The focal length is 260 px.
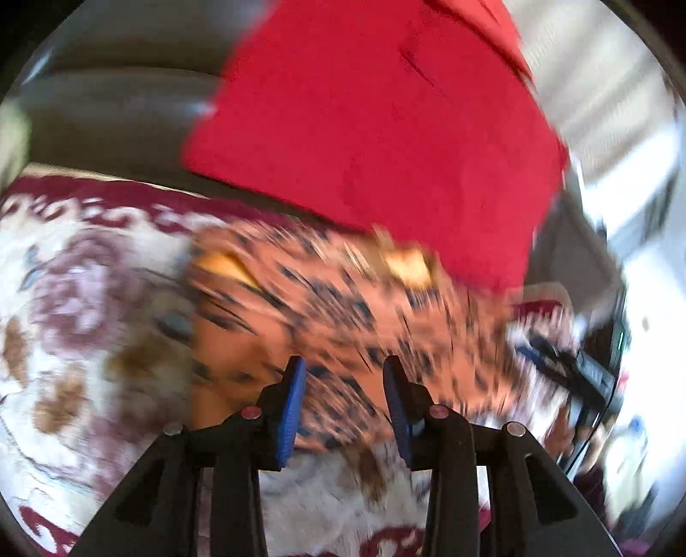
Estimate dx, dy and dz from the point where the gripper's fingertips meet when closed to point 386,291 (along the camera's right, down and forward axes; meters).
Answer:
(0.055, -0.038, 0.187)

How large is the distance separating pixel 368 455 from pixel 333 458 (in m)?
0.039

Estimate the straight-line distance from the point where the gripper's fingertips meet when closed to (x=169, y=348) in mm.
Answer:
139

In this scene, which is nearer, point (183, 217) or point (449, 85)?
point (183, 217)

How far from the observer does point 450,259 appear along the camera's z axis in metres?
0.516

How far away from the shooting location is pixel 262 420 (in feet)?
0.246

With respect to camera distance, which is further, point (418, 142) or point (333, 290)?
point (418, 142)

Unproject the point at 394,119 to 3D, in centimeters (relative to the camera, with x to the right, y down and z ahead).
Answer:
(8.6, -28.6, 35.4)

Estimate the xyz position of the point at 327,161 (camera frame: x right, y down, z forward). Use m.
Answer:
(-0.021, -0.193, 0.349)

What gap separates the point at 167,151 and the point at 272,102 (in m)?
0.154

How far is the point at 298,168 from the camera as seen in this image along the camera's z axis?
0.334 metres

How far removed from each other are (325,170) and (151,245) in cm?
25.8

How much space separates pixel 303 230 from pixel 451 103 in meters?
0.380

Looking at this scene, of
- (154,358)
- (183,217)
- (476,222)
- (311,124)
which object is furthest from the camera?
(476,222)

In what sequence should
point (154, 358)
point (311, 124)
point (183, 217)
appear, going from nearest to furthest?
point (154, 358)
point (183, 217)
point (311, 124)

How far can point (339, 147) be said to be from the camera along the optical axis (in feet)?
1.132

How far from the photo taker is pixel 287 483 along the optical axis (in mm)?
165

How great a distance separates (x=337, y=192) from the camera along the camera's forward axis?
378 millimetres

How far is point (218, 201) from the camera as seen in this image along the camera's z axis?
0.289 metres

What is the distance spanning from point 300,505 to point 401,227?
42.9cm

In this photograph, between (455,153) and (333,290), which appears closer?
(333,290)

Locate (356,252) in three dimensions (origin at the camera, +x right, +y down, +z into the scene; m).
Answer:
(0.018, -0.053, 0.330)

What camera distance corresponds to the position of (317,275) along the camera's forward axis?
0.273m

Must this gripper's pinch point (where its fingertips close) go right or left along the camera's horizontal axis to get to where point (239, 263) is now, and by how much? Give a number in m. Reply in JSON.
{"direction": "left", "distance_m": 0.089}

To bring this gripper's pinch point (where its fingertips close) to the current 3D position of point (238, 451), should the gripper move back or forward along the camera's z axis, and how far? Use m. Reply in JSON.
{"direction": "back", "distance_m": 0.069}

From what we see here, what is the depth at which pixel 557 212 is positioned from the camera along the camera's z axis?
0.764 meters

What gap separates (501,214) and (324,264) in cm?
48.9
